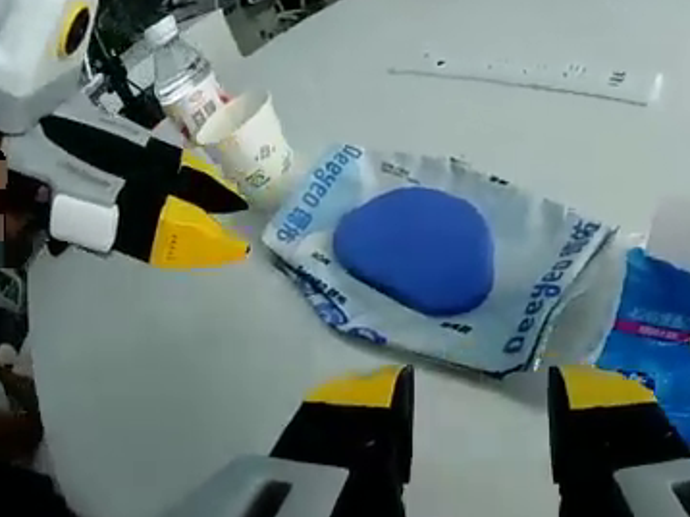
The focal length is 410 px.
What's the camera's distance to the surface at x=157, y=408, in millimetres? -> 274 mm.
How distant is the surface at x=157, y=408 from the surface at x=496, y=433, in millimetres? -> 238 mm.
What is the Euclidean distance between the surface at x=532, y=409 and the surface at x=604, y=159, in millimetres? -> 189 mm.
